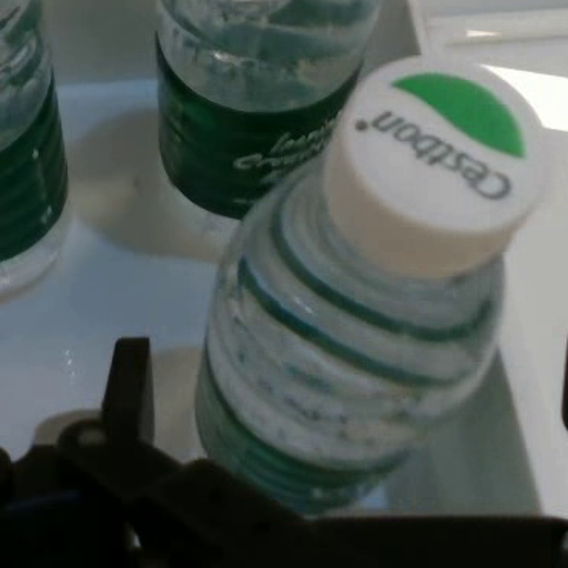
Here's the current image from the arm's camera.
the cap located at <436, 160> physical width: 0.030 meters
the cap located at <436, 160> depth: 0.137 meters
